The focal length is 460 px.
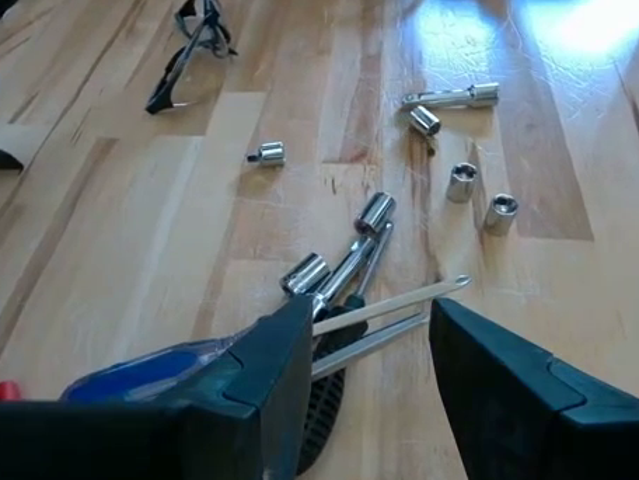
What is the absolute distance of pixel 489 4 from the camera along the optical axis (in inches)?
16.77

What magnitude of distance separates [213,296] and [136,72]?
0.251 metres

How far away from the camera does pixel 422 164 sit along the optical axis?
315mm

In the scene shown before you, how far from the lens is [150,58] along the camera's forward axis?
0.416 m

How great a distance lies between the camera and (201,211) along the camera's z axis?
30.5 centimetres

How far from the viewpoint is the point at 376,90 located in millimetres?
365

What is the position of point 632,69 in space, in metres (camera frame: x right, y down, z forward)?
(0.249, -0.136, 0.358)

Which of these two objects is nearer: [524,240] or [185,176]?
[524,240]

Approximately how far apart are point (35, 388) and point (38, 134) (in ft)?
0.719

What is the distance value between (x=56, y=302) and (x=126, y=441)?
0.279m

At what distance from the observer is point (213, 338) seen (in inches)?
9.90

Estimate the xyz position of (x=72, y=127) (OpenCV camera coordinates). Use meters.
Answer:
(-0.202, -0.092, 0.367)

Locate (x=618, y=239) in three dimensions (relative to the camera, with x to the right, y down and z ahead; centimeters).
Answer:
(17.9, 0.0, 27.0)

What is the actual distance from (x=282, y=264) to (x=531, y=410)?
0.222m

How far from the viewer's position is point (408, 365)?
0.774 feet

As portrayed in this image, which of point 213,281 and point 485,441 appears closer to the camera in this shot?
point 485,441

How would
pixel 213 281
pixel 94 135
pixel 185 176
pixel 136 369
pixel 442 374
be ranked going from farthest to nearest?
1. pixel 94 135
2. pixel 185 176
3. pixel 213 281
4. pixel 136 369
5. pixel 442 374

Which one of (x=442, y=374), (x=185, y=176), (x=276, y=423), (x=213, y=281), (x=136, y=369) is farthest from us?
(x=185, y=176)

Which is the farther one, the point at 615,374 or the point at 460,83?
the point at 460,83

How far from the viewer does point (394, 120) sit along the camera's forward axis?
343mm

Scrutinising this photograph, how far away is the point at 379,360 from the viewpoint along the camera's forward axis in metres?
0.239

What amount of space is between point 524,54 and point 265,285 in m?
0.296

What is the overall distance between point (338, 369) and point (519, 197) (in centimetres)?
16.7
